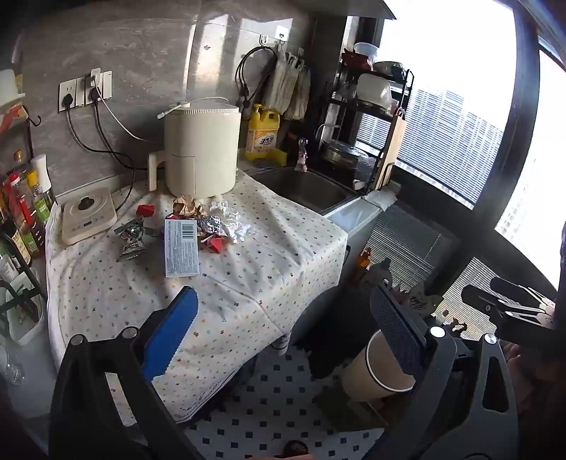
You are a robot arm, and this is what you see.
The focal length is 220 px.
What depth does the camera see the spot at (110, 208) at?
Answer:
Estimated at 436 mm.
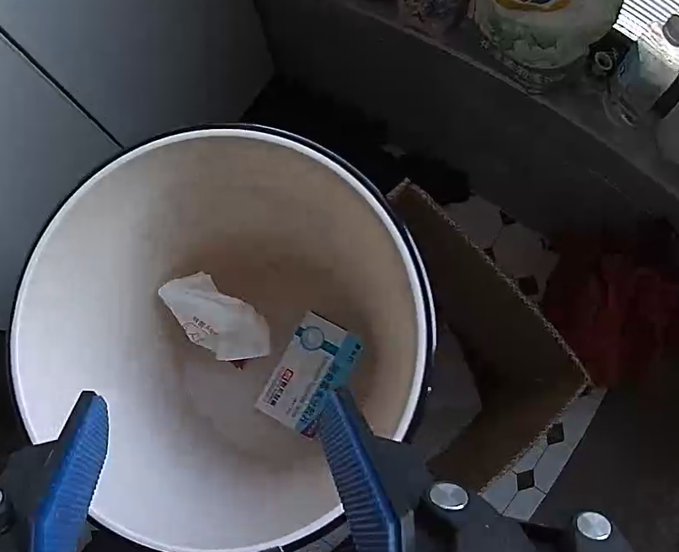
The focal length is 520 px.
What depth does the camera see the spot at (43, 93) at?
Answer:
Estimated at 484 mm.
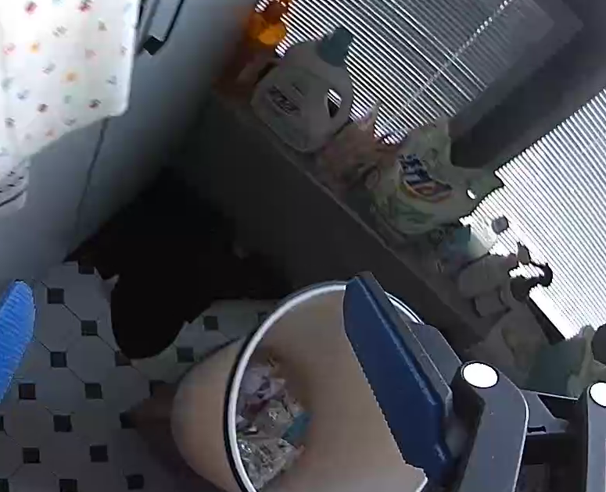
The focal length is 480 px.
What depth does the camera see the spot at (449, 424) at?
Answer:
Estimated at 78 mm.
